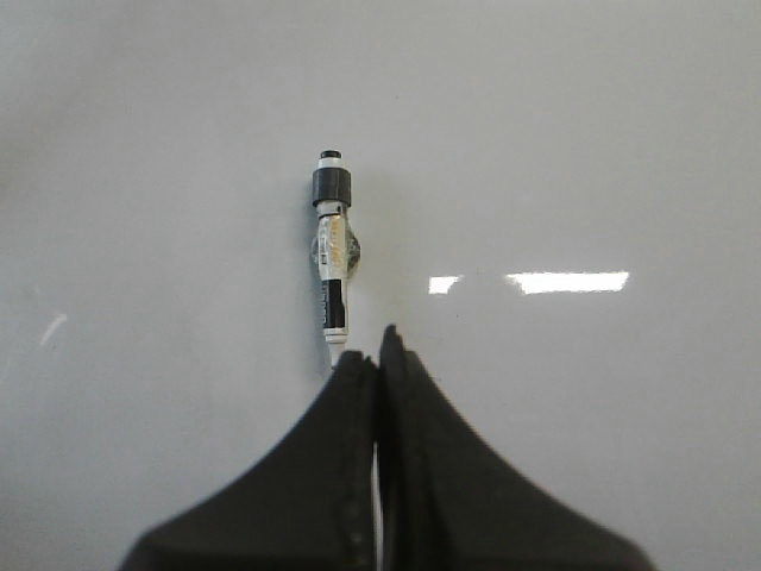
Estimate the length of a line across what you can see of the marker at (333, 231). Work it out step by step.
Physical size ≈ 11.3 cm
Edges: (323, 152), (347, 334)
Size in the image = √((347 − 323)² + (334 − 152)²) = 184 px
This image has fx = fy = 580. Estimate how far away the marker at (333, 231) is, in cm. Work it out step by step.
Distance = focal length × physical size ÷ size in the image = 580 × 11.3 ÷ 184 = 35.6 cm
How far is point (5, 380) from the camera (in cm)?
36.9
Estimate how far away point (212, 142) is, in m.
0.388
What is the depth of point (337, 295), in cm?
34.2
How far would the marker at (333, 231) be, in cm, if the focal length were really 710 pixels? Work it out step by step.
Distance = focal length × physical size ÷ size in the image = 710 × 11.3 ÷ 184 = 43.6 cm
